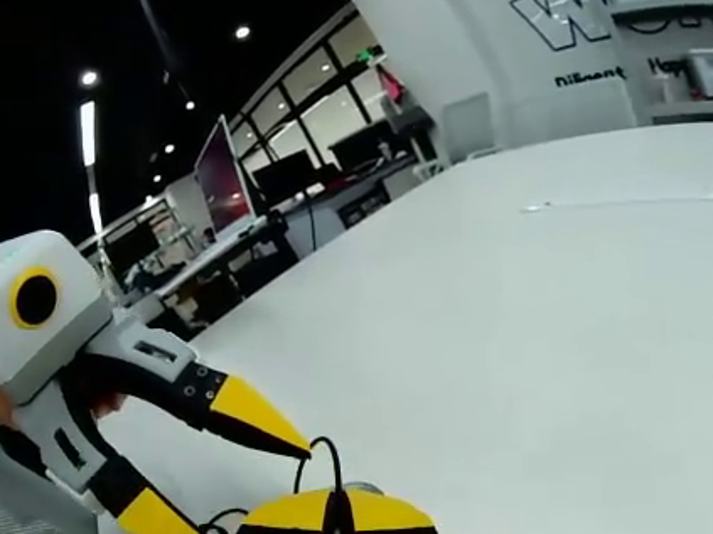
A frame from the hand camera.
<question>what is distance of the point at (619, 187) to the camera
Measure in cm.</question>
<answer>35.5 cm</answer>
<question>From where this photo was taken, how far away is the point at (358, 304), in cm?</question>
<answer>37.7 cm</answer>
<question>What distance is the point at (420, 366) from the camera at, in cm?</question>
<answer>23.1 cm</answer>
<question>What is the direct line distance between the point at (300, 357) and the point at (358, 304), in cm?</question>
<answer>9.1 cm</answer>
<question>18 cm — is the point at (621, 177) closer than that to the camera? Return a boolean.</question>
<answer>false</answer>
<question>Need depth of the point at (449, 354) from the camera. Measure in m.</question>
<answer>0.229 m</answer>
